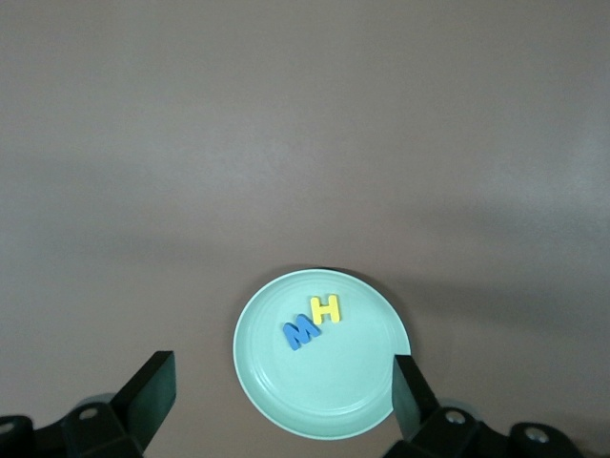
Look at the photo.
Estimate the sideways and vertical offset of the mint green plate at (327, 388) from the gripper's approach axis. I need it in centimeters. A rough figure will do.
Move 3 centimeters right and 14 centimeters down.
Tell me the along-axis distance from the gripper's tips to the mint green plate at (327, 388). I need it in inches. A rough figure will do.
The mint green plate at (327, 388): 10 inches.
